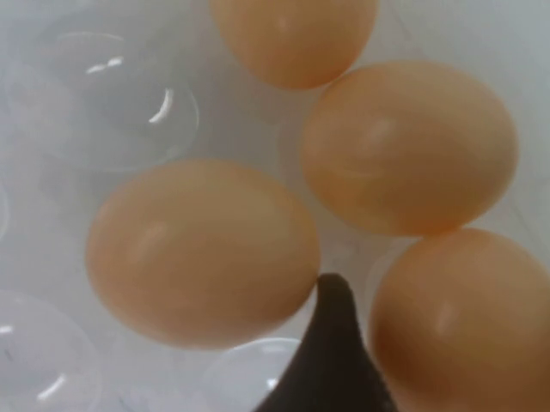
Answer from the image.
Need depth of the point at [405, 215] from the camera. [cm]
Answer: 12.4
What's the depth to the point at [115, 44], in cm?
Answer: 15.5
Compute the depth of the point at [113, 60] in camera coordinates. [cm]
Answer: 15.4
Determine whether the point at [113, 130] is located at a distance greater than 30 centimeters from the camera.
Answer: no
